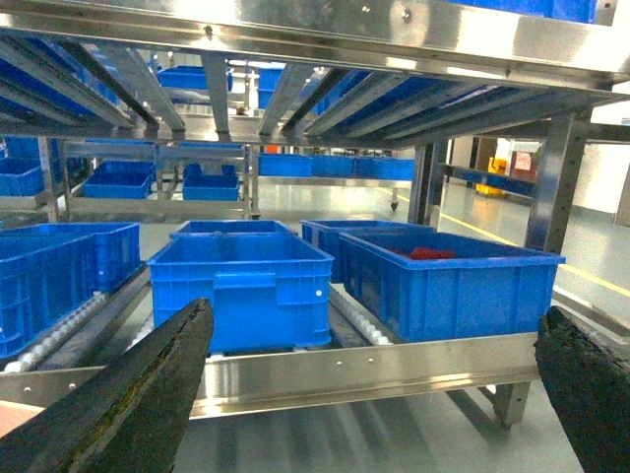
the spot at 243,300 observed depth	67.7 centimeters
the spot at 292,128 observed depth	144.1 centimeters
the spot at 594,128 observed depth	82.5 centimeters
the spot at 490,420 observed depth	103.1 centimeters
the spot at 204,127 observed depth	140.1 centimeters
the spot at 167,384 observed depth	7.8 centimeters
